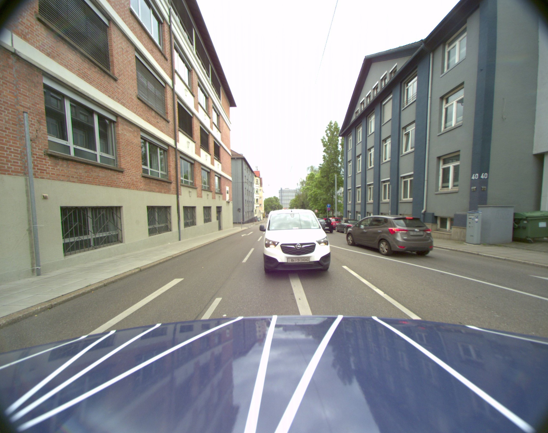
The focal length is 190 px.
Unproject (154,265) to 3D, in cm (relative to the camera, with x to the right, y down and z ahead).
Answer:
(-436, 178, 709)

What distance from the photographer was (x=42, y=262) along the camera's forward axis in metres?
5.41

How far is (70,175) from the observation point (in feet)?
20.5

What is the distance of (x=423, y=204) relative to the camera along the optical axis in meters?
13.5

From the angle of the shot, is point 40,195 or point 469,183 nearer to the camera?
point 40,195

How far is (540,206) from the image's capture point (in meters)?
9.63

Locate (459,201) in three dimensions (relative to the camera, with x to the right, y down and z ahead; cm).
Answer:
(1057, -86, 1097)

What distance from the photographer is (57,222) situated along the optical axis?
5.78 metres

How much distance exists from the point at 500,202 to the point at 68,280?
18034 mm

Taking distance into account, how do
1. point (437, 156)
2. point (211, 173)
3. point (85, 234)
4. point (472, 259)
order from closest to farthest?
point (85, 234), point (472, 259), point (437, 156), point (211, 173)

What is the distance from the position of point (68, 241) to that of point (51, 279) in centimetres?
141

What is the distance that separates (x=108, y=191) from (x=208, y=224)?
36.1ft

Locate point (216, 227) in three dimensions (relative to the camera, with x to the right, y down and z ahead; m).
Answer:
(-6.23, 1.21, 21.01)

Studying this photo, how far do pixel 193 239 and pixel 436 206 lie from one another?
55.7ft

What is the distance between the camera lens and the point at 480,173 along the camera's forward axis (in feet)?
31.9

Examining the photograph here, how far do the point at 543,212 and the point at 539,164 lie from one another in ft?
8.04

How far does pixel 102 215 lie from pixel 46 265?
94.6 inches

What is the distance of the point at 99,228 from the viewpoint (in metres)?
7.48

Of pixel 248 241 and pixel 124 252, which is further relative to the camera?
pixel 248 241

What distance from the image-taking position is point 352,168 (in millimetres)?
26046

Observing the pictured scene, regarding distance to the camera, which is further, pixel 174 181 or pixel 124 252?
pixel 174 181

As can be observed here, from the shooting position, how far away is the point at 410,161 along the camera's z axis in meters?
14.9

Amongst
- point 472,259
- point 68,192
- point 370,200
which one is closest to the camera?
point 68,192
